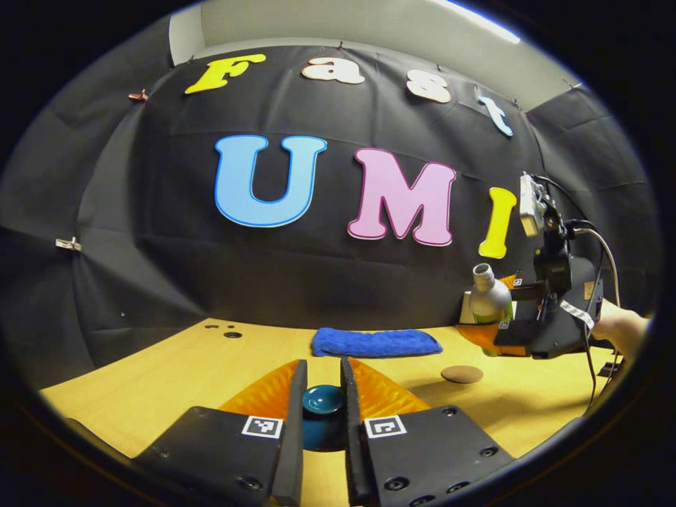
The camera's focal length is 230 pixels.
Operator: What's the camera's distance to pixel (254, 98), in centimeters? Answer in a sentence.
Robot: The distance between the lens and pixel (254, 98) is 59.6cm.
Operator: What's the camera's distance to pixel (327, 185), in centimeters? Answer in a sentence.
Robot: The distance between the lens and pixel (327, 185) is 68.4cm.
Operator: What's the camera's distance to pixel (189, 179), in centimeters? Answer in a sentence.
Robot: The distance between the lens and pixel (189, 179) is 57.1cm.
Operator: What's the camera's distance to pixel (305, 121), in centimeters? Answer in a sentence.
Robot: The distance between the lens and pixel (305, 121) is 64.7cm.
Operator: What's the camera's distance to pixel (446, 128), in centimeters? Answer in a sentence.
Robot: The distance between the lens and pixel (446, 128) is 74.0cm.
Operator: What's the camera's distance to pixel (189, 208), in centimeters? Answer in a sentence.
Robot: The distance between the lens and pixel (189, 208) is 58.6cm.
